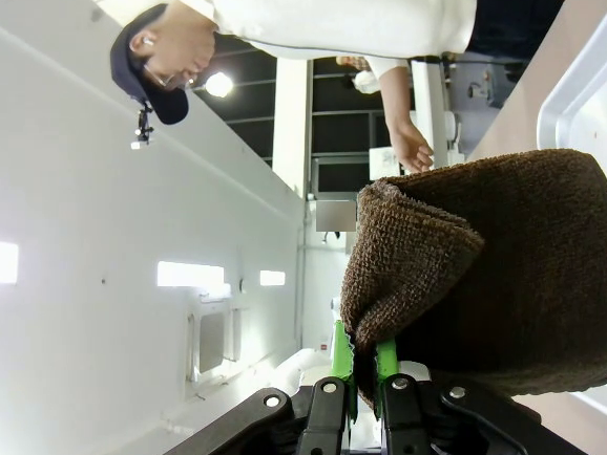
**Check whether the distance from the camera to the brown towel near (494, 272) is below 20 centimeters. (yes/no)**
Yes

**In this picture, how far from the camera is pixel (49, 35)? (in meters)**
It's roughly 1.478 meters from the lens.

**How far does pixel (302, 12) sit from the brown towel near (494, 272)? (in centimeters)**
It comes to 61.0 centimeters.

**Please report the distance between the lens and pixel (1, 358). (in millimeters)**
It's roughly 1234 millimeters from the lens.

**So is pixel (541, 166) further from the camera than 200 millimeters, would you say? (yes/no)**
No

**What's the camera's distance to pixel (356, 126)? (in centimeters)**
It's 680.1 centimeters away.

